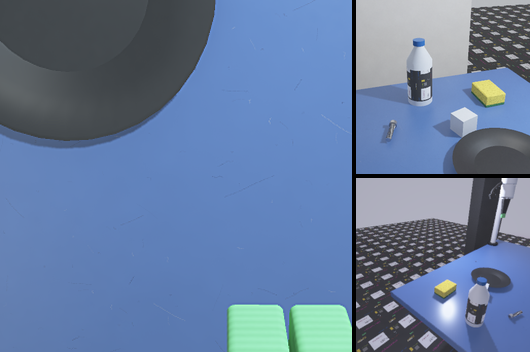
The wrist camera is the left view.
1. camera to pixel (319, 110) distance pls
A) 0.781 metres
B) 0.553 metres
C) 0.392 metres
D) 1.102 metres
C
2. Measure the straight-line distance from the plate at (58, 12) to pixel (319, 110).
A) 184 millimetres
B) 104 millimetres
A
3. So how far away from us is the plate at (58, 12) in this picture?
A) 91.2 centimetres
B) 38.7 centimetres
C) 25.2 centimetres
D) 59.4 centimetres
B
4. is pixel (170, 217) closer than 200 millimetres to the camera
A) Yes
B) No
B
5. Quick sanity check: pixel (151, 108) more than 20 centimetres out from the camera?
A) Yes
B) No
A
